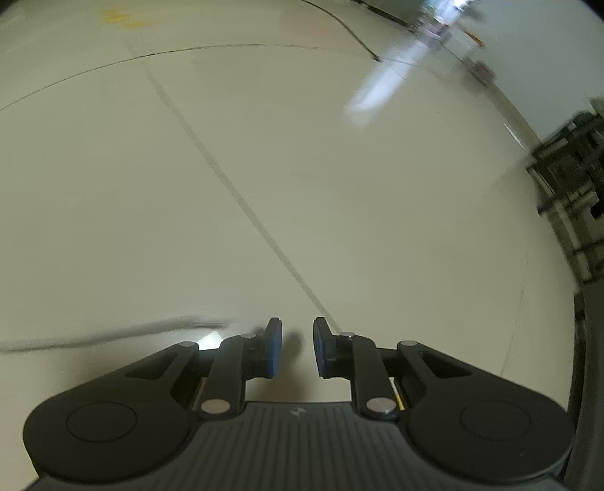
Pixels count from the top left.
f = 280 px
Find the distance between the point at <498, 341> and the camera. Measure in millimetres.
~207 millimetres

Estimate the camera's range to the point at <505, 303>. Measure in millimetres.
~239 millimetres

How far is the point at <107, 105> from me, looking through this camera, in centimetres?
~14.6 centimetres

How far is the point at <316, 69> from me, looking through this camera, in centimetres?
~28.6 centimetres

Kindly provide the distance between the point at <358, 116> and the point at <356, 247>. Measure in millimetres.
~168 millimetres

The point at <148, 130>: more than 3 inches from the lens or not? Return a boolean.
true

